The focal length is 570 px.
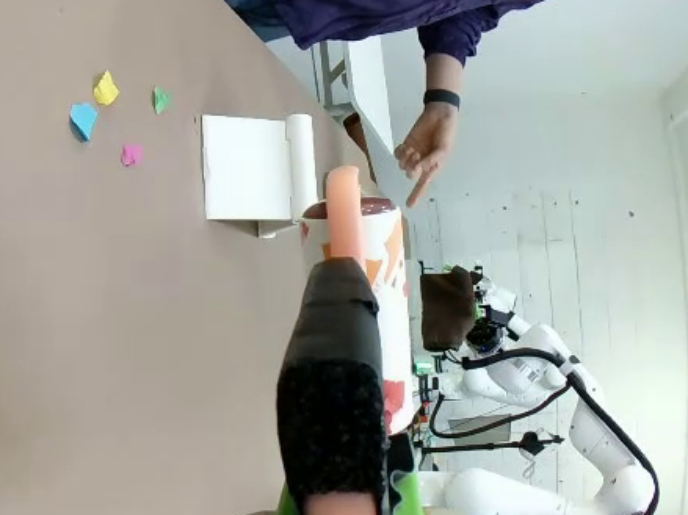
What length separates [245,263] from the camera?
1.924ft

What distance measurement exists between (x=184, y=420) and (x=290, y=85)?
1.766ft

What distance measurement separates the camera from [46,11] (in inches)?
12.12

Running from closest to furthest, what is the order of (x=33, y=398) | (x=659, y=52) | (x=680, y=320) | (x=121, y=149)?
(x=33, y=398) < (x=121, y=149) < (x=659, y=52) < (x=680, y=320)

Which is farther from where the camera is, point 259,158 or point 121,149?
point 259,158

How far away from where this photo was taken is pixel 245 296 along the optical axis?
22.98 inches

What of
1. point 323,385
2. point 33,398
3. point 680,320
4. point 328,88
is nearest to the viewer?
point 323,385

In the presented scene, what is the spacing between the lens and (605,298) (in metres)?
3.807

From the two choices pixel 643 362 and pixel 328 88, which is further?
pixel 643 362

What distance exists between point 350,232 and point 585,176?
415.8 centimetres

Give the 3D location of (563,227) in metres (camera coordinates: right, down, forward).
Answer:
(1.588, -0.229, 3.918)

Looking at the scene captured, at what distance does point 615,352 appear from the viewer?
376.6cm

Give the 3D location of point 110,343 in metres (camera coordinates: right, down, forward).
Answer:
(-0.155, 0.056, 0.353)

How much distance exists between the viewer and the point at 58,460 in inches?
11.30

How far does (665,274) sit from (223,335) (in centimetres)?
398.0

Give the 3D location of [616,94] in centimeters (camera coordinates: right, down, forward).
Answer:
(200.5, -121.0, 374.6)

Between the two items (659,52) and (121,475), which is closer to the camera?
(121,475)

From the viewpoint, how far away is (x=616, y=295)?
3.783m

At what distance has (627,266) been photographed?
3763 millimetres

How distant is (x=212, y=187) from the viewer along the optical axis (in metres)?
0.514

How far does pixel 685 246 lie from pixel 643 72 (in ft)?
4.148

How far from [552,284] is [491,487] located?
3167 millimetres

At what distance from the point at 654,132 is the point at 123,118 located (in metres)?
4.233
